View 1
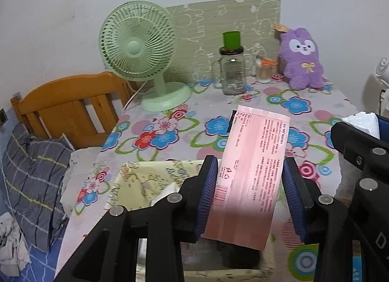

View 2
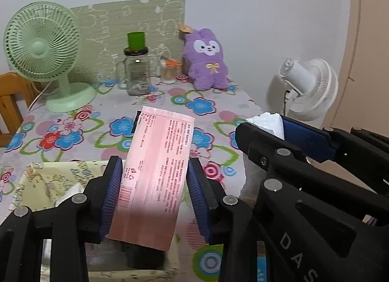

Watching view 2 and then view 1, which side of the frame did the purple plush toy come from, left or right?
Left

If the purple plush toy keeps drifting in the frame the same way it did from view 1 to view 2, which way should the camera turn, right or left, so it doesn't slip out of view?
Left

